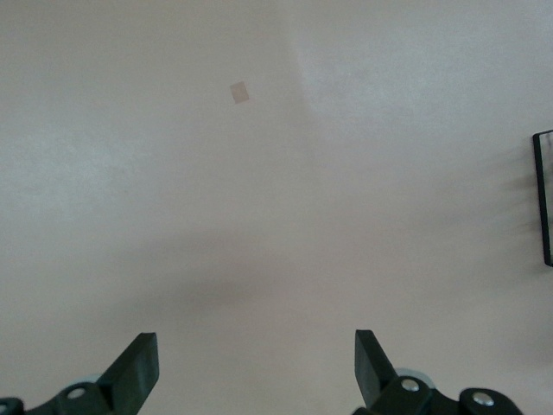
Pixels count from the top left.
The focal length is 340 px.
Operator: I need the actual distance from the spot at pixel (440, 114) to the spot at pixel (450, 228), not the on-screen one.
Robot: around 189mm
Operator: Could you estimate how far the spot at pixel (528, 162) is from the camera?
Robot: around 540mm
Operator: Give me the depth of the spot at pixel (405, 365).
Robot: around 606mm
